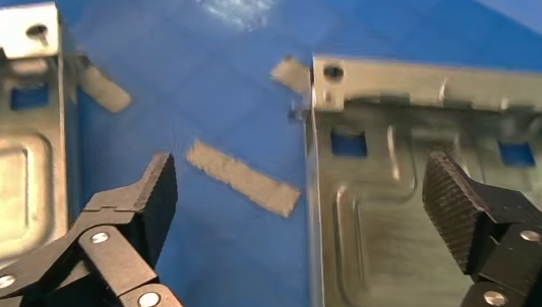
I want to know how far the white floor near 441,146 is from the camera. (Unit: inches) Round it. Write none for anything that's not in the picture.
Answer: none
